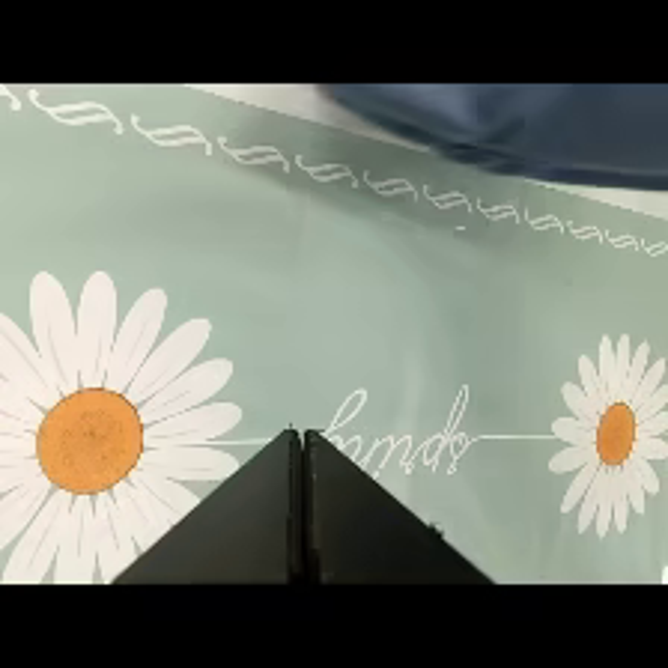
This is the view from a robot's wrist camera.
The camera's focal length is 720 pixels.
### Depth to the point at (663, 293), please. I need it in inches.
I'd estimate 17.3 in.

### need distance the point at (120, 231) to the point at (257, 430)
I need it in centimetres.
Around 9.6 cm, point to point.

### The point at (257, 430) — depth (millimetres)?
I'd estimate 291 mm.

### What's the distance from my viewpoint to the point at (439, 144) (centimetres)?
Depth: 33.3 cm.

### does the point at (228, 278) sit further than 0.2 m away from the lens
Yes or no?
yes

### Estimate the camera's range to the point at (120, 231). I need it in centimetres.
Maybe 25.5 cm.

